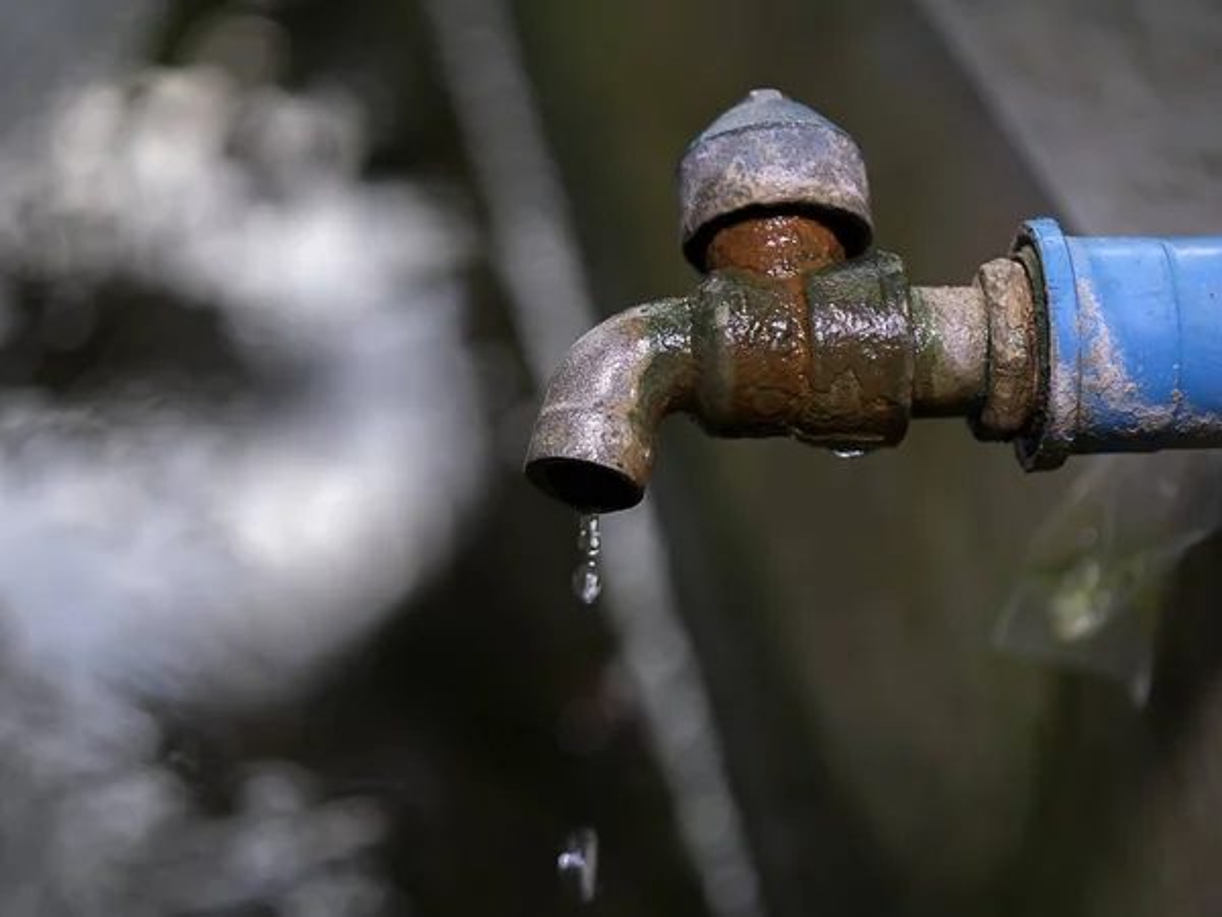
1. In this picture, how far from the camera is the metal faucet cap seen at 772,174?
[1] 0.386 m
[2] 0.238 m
2
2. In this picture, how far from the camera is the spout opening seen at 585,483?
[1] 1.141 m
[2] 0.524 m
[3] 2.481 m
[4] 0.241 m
4
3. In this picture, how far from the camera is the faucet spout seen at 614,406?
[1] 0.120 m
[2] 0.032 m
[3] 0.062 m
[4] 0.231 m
4
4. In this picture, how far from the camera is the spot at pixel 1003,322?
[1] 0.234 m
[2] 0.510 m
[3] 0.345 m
1
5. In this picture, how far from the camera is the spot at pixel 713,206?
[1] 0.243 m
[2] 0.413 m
1
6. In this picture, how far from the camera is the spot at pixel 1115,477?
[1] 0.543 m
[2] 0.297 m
2
